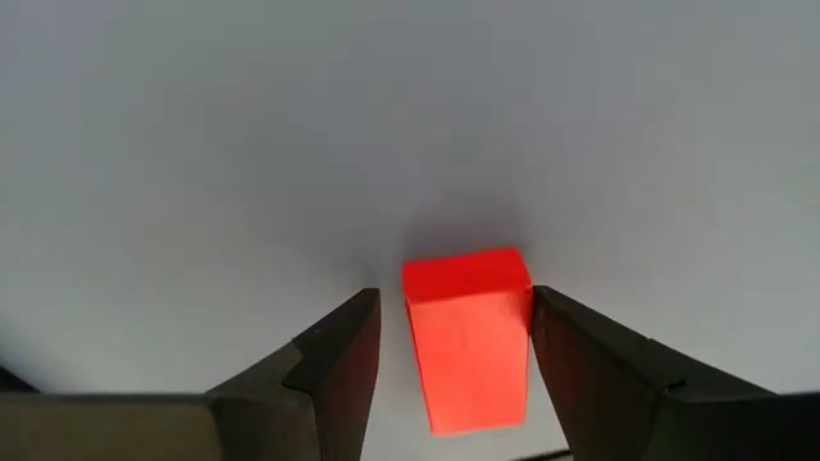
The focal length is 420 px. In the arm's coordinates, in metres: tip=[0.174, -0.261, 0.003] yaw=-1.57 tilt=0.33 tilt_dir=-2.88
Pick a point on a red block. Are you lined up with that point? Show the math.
Red block: pixel (467, 339)
Spot straight below the gripper: (451, 306)
Offset right in the picture ~ 0.003 m
Offset up in the picture ~ -0.005 m
Picture right, in the arm's axes = (cos(yaw), sin(yaw)) = (cos(-1.57), sin(-1.57)) = (0.001, -1.000)
Picture up, in the arm's axes = (-sin(yaw), cos(yaw)) = (1.000, 0.001)
Move = offset right * picture right + offset up * picture up = 0.003 * (0.001, -1.000) + (-0.005) * (1.000, 0.001) = (-0.005, -0.003) m
Target = tip + move = (0.174, -0.261) + (-0.005, -0.003) = (0.169, -0.264) m
Distance to move = sqrt((-0.005)**2 + (-0.003)**2) = 0.006 m
Lined up (within 0.02 m)? 0.006 < 0.02, so yes
